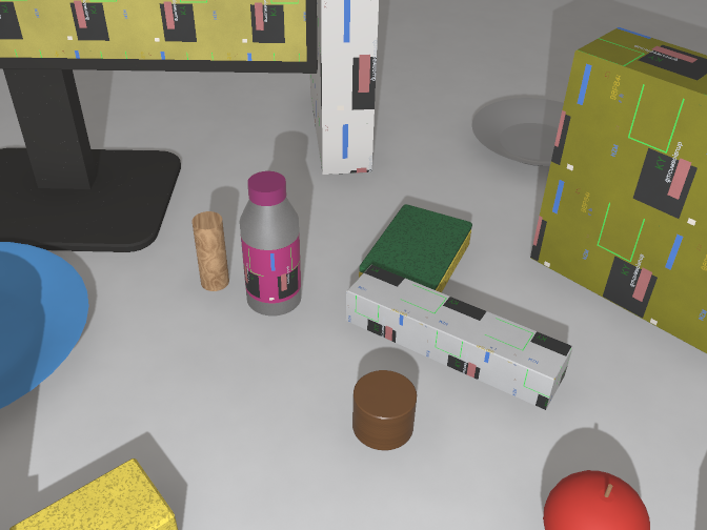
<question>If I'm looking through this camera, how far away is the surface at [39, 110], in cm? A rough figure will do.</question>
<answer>72 cm</answer>
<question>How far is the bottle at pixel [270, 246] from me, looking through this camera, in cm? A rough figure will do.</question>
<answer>61 cm</answer>
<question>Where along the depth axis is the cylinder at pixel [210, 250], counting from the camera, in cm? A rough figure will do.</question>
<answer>65 cm</answer>
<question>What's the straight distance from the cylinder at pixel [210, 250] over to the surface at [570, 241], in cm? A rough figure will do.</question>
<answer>31 cm</answer>
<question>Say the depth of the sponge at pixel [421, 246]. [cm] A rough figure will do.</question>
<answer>69 cm</answer>
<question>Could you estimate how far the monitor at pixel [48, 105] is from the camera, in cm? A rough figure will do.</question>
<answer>72 cm</answer>
